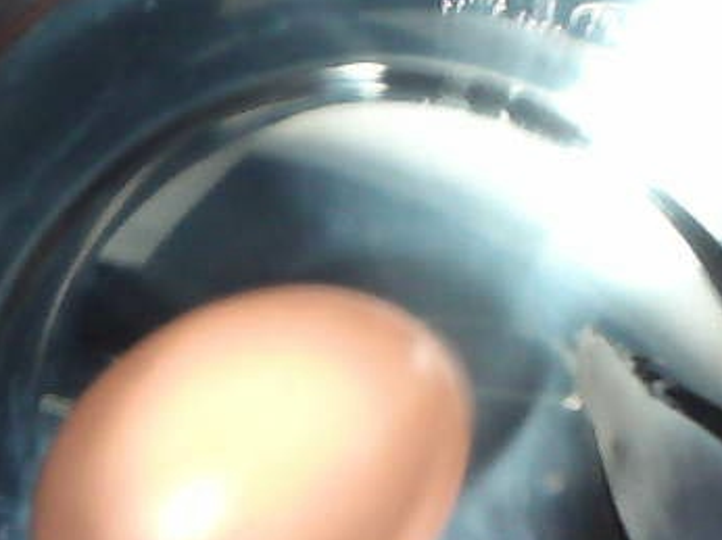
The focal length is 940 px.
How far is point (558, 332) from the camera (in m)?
0.161
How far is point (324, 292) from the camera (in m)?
0.121
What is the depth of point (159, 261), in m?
0.169
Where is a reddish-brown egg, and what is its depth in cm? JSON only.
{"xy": [253, 463], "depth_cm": 10.3}
